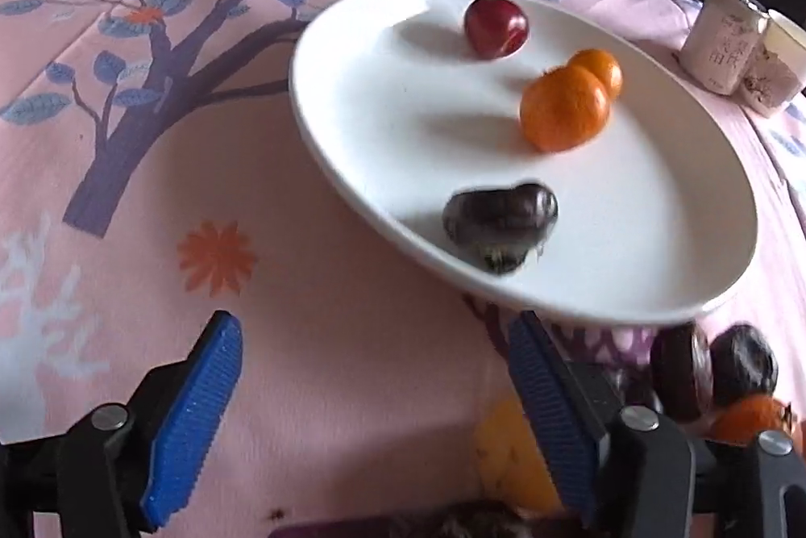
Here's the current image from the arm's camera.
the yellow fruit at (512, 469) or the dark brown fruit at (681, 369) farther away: The dark brown fruit
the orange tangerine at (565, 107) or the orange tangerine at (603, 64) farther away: The orange tangerine at (603, 64)
